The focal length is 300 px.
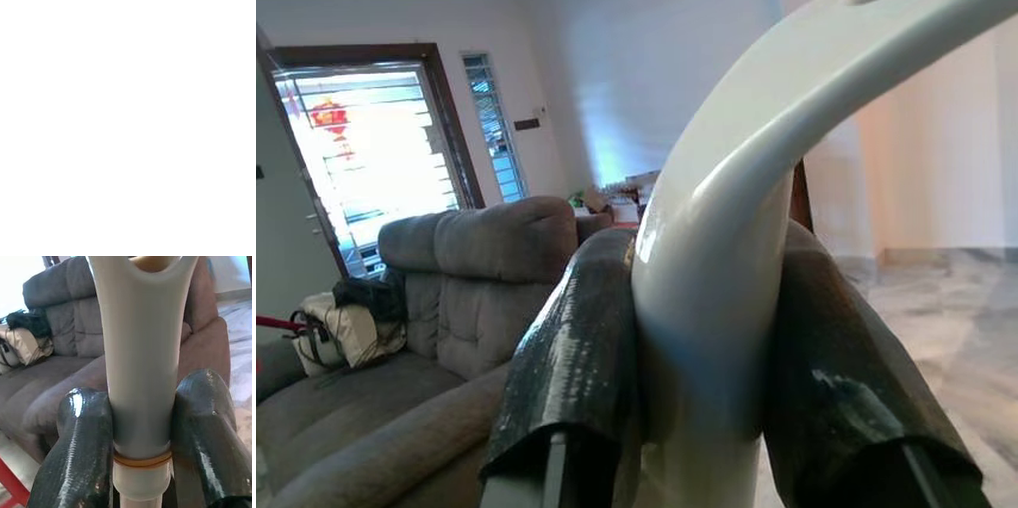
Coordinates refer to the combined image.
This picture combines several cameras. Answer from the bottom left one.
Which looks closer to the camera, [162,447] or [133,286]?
[133,286]

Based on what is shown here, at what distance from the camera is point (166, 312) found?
71 mm

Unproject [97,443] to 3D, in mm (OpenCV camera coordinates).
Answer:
(-7, 14, 69)

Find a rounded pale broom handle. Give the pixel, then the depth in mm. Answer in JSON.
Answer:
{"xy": [140, 350], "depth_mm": 75}

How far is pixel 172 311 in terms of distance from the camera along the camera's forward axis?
0.072 m

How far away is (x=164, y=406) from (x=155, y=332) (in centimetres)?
2.4

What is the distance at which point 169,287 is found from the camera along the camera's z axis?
0.068 metres

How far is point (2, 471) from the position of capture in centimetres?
118.2

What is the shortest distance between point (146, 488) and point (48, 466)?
0.050 m

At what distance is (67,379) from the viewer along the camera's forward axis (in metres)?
0.961

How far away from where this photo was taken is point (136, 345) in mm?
75

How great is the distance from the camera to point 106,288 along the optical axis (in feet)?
0.226

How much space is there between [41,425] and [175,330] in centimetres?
82.2

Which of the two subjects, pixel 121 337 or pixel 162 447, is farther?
pixel 162 447

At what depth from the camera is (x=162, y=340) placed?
0.075 meters

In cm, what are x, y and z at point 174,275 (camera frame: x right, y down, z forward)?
(1.1, -2.4, 6.8)

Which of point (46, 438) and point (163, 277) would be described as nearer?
point (163, 277)
